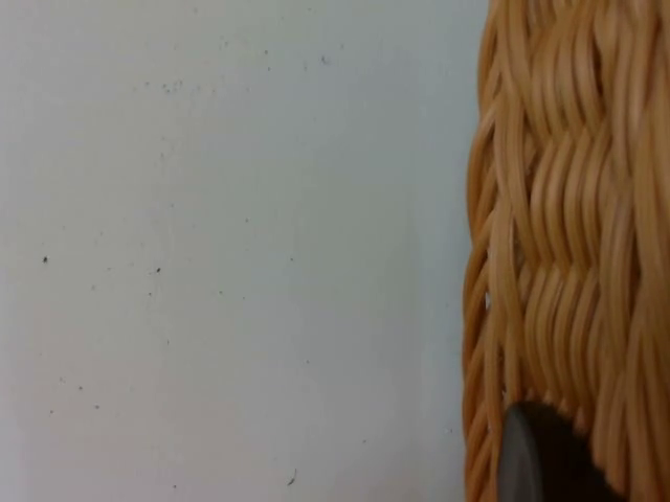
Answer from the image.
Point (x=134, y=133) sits 19.2 centimeters from the camera.
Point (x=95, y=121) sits 18.6 centimeters from the camera.
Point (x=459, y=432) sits 26.6 centimeters from the camera.
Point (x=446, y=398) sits 26.1 centimeters from the camera.
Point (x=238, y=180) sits 21.0 centimeters from the camera.
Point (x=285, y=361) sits 22.1 centimeters from the camera.
